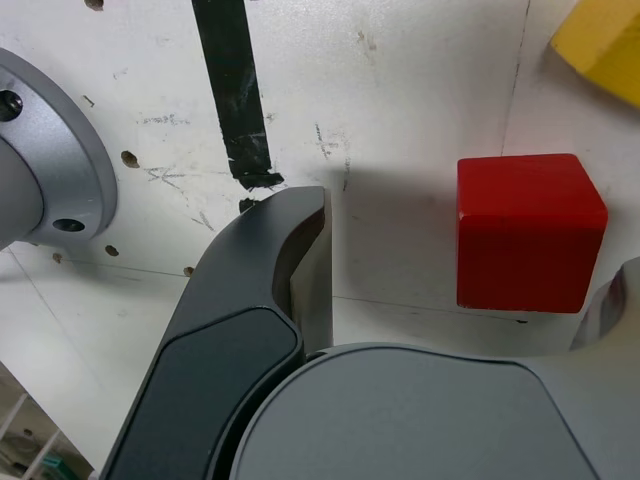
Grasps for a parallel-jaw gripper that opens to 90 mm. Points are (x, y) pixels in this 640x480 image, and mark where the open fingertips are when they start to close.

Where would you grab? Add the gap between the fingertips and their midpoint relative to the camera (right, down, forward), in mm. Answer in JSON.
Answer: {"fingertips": [[393, 193], [627, 229]], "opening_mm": 77, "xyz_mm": [64, -10, 133]}

